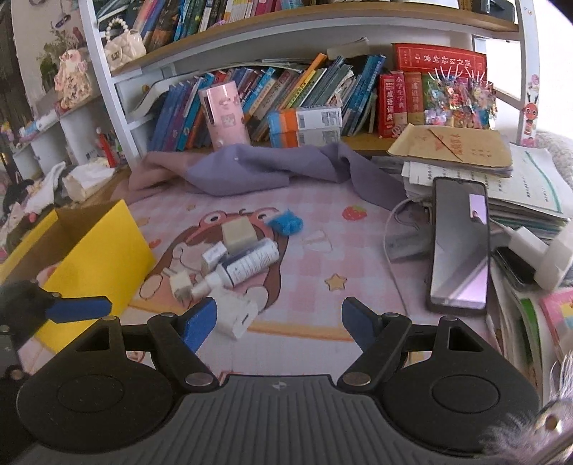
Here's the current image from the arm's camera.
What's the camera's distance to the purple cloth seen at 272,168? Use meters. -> 0.485 meters
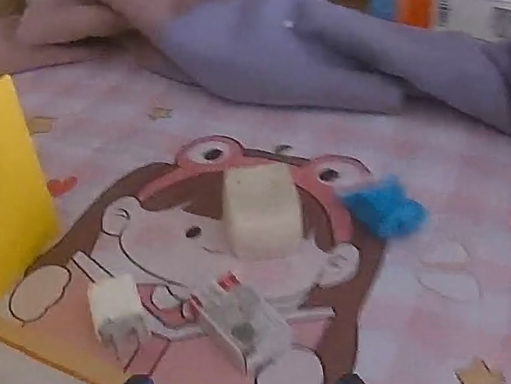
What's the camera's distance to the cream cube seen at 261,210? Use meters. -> 0.329 meters
